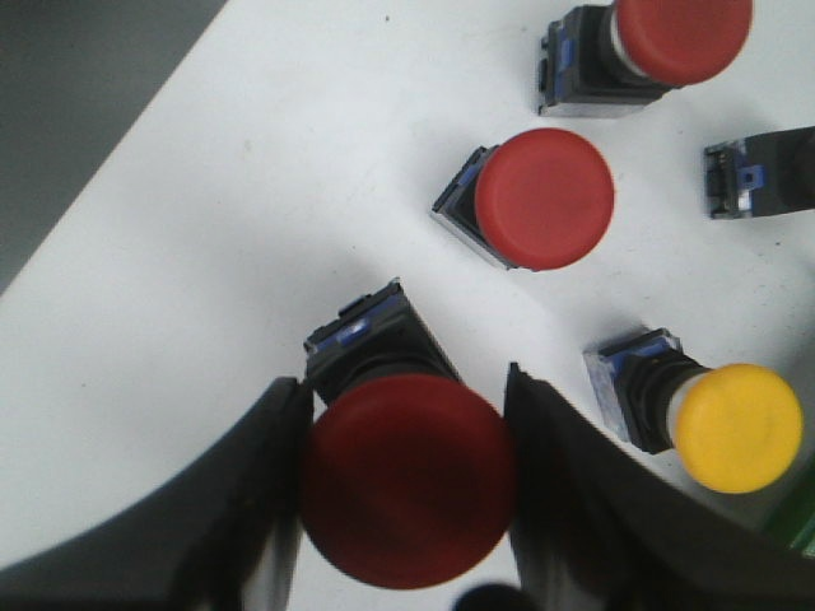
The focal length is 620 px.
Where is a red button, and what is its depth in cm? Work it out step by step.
Pixel: (544, 190)
Endpoints: (495, 248), (594, 149)
Size in pixels = sqrt((594 - 495)**2 + (248 - 149)**2) = 140 px
True size ~ 3.8 cm
Distance = focal length * true size / size in pixels = 620 * 3.8 / 140 = 16.8 cm
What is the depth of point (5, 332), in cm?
22.7
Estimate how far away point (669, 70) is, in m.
0.172
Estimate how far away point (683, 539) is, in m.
0.069
